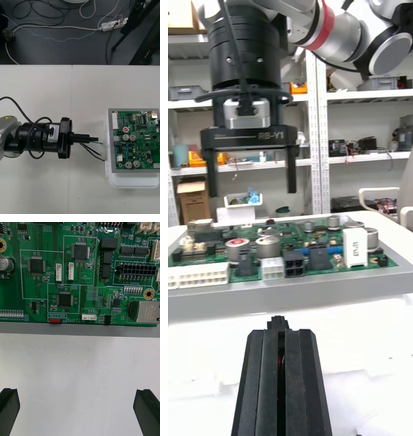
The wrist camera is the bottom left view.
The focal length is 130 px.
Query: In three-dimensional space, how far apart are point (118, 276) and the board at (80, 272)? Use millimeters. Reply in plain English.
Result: The actual distance between point (118, 276) and the board at (80, 272) is close to 31 mm.
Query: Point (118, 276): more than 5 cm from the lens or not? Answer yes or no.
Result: yes
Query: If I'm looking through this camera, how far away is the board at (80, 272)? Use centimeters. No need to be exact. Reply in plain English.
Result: Measured from the camera, the board at (80, 272) is 10 cm away.
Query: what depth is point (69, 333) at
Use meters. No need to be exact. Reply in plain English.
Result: The estimated depth of point (69, 333) from the camera is 0.12 m.
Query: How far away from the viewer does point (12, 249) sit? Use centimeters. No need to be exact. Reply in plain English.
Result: Point (12, 249) has a depth from the camera of 10 cm.
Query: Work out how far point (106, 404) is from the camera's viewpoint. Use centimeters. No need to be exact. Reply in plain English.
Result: The z-distance from the camera to point (106, 404) is 31 cm.
